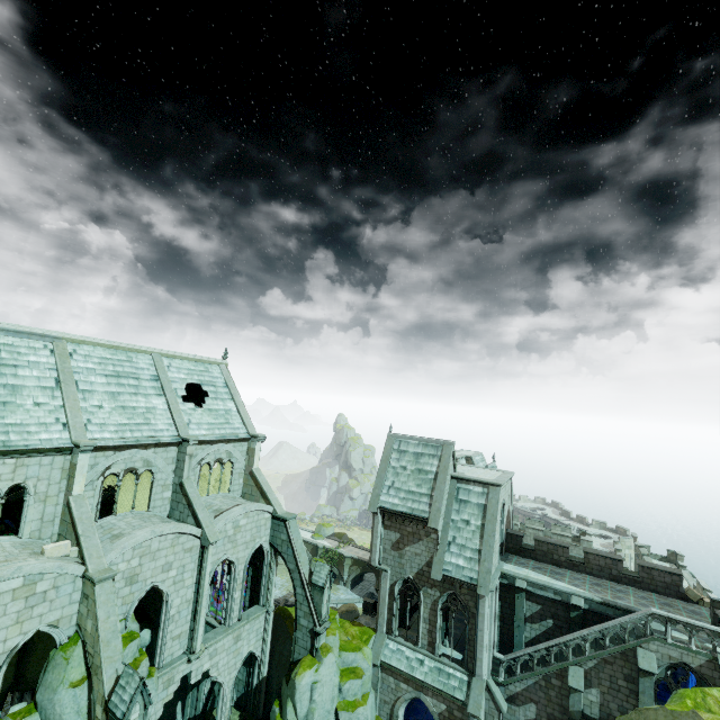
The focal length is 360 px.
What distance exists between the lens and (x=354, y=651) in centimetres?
2378

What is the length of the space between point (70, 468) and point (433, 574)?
22.4 meters

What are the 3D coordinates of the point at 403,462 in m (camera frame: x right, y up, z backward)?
(3.40, -8.08, -28.25)

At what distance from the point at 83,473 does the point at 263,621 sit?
15.9 m

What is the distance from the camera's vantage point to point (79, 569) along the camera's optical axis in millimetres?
15633

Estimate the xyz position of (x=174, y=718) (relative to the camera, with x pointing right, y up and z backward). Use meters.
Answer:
(-14.30, -27.68, -27.81)

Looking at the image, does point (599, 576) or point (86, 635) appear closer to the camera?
point (86, 635)

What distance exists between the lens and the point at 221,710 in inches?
870

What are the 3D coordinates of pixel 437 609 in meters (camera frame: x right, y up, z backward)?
(5.20, -16.83, -24.31)

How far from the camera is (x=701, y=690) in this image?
52.0ft

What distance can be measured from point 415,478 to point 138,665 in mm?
18577

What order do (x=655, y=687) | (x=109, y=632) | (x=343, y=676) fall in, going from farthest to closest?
(x=343, y=676) → (x=655, y=687) → (x=109, y=632)

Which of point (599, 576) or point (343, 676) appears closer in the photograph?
point (343, 676)

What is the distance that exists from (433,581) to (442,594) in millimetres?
950

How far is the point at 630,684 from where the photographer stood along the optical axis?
19469 mm

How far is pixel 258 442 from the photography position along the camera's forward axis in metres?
27.9

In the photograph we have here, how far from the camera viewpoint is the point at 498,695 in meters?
22.1

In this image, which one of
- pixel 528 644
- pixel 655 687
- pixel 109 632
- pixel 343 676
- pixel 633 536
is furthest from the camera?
pixel 633 536

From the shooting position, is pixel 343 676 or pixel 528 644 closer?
pixel 343 676

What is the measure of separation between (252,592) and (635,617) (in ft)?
78.1

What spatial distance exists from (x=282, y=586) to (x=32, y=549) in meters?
46.2

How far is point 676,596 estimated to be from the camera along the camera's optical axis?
23.4 m

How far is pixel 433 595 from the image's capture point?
2464 centimetres
